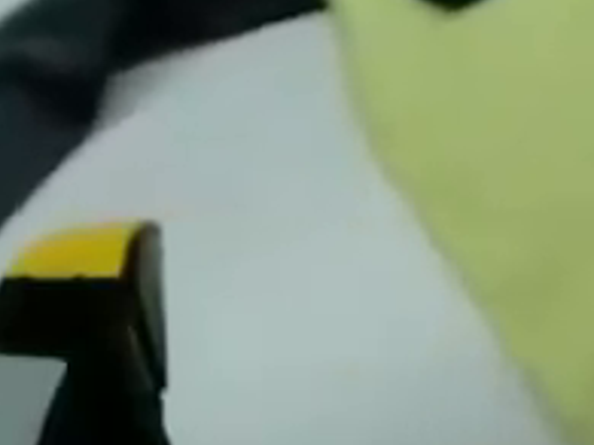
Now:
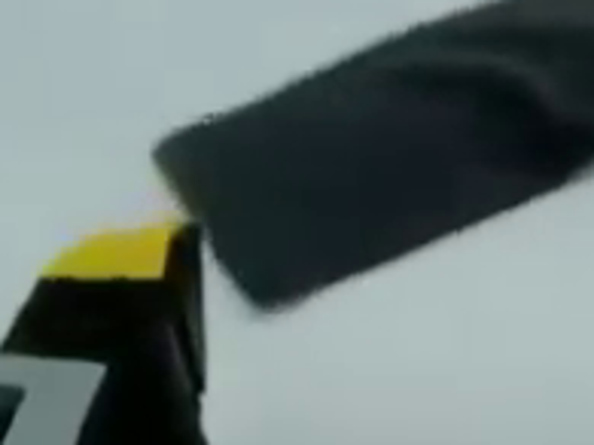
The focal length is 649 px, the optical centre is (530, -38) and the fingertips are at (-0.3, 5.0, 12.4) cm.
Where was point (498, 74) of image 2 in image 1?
[15, 57]
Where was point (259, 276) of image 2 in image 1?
out of view
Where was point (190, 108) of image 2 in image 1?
out of view
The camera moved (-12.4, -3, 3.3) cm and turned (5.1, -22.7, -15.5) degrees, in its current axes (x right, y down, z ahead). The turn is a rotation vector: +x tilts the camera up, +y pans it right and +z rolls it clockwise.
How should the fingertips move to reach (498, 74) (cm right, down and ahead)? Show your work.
Same point in image 1: (15, 57)
Lens distortion: too large to triangulate
Estimated depth ~ 29.2 cm
Right of the camera = (x - centre x) * depth / focal length = (498 - 530) * 29.2 / 649 = -1.4 cm
Down from the camera = (y - centre y) * depth / focal length = (74 - (-38)) * 29.2 / 649 = 5.0 cm
From the fingertips = (right, down, depth) - fingertips = (-1.4, 5.0, 29.2) - (-0.3, 5.0, 12.4) = (-1.1, 0.0, 16.8) cm
Would the fingertips close on that exact spot? no
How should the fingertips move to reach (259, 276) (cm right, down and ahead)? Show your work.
Same point in image 1: out of view, so can't triangulate
Estimated depth ~ 19.5 cm
Right of the camera ~ -9.5 cm
Down from the camera ~ 11.1 cm
From the fingertips = (right, down, depth) - fingertips = (-9.5, 11.1, 19.5) - (-0.3, 5.0, 12.4) = (-9.2, 6.1, 7.1) cm
Would the fingertips close on that exact spot? no
